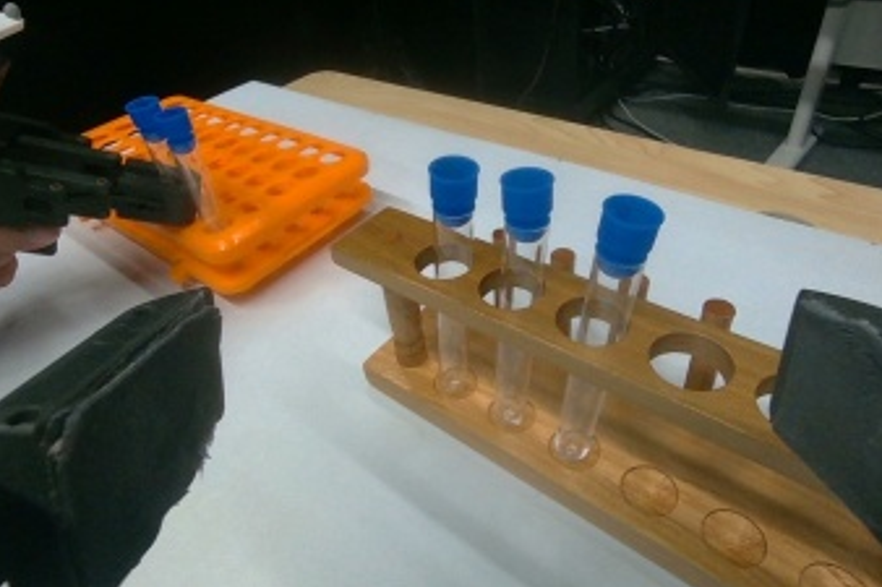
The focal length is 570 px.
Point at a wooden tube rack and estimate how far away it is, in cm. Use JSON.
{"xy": [692, 486], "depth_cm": 20.5}
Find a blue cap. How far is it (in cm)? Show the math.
Position in the image: (525, 181)
Opposite edges: (527, 168), (527, 241)
Size in pixels = 241 - 168 = 73 px
Actual size ≈ 2.2 cm
Depth = focal length × actual size / size in pixels = 570 × 2.2 / 73 = 17.2 cm
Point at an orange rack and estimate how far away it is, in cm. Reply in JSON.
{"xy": [290, 189], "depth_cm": 34.3}
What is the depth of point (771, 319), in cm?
28.1
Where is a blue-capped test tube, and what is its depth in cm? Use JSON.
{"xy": [632, 217], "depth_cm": 14.9}
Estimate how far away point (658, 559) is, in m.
0.197
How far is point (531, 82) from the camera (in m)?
1.634
